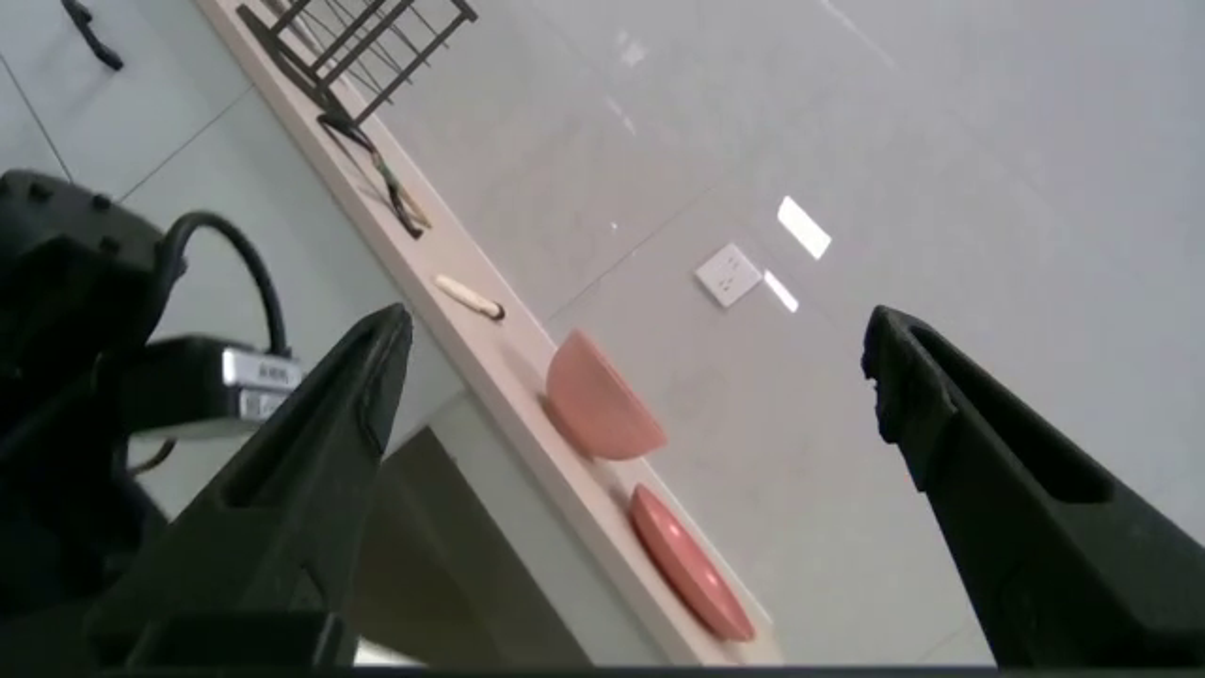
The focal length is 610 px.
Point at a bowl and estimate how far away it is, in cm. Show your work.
Pixel: (603, 402)
Edges: (552, 357), (635, 457)
Span in the image = sqrt((635 - 552)^2 + (457 - 357)^2) = 130 px
True span ≈ 12.5 cm
Distance = focal length * true span / span in the image = 610 * 12.5 / 130 = 58.7 cm
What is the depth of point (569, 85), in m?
1.219
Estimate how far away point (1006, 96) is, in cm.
101.1
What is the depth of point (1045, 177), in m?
0.975
